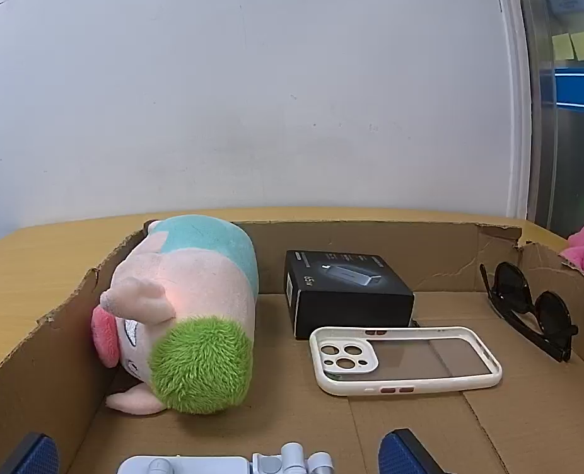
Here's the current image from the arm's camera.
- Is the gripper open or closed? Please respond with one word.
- Open
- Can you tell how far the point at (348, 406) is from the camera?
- Maybe 0.232 metres.
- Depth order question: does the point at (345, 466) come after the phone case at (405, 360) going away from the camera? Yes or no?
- No.
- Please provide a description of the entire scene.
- An open cardboard box rests on a wooden surface in front of a plain, pale wall. Inside it are a plush toy with fuzzy green hair, a small black box, a phone case with a pale border, a pair of dark sunglasses and a partly visible white object in the foreground. Dark gripper tips appear along the lower edge of the image.
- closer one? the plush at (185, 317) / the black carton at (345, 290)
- It's the plush.
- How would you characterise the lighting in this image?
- Even and fairly bright indoor lighting
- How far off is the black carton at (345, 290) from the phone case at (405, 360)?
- Approximately 0.073 metres.
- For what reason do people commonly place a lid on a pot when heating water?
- A lid retains heat, so the water comes to the boil more quickly.
